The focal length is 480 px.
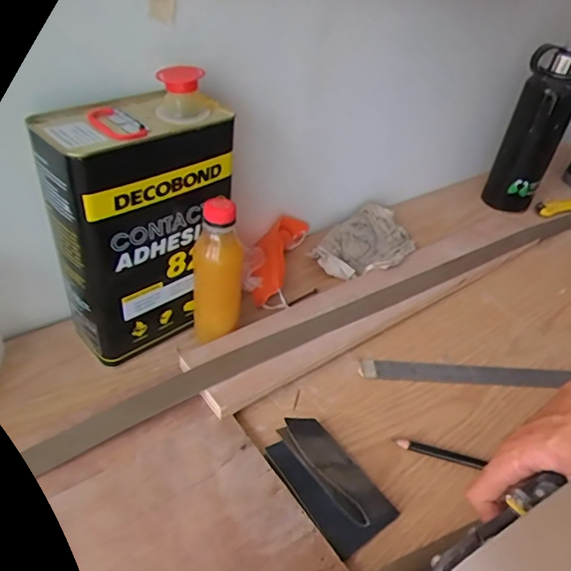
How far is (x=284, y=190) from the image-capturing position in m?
0.670

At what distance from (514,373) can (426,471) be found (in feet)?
0.610

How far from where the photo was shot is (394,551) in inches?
15.64

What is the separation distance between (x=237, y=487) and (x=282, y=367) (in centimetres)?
13.0

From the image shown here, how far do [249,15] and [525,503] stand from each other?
0.479 metres

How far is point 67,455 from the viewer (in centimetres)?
41.5

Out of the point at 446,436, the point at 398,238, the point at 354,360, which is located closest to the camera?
the point at 446,436

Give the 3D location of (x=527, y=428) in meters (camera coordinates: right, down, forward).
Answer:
(0.178, 0.105, 0.352)

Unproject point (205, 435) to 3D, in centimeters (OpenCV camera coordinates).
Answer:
(-7.5, 14.1, 44.9)

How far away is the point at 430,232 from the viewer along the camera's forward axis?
0.777m

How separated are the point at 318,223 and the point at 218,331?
302 millimetres

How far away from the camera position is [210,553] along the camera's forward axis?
14.60 inches

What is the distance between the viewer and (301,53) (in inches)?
21.71

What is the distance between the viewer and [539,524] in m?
0.295

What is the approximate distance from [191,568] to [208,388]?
15.5 cm

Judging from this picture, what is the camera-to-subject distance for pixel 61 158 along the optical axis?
35.7 cm

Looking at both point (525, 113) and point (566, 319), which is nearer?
point (566, 319)

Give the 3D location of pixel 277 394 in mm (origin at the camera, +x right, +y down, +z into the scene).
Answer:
(-8, 115, 504)

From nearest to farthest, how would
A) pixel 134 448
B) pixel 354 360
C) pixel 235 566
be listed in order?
1. pixel 235 566
2. pixel 134 448
3. pixel 354 360

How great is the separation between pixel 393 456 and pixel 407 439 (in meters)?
0.026

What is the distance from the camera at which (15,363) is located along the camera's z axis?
1.663 ft

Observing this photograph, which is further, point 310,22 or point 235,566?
point 310,22
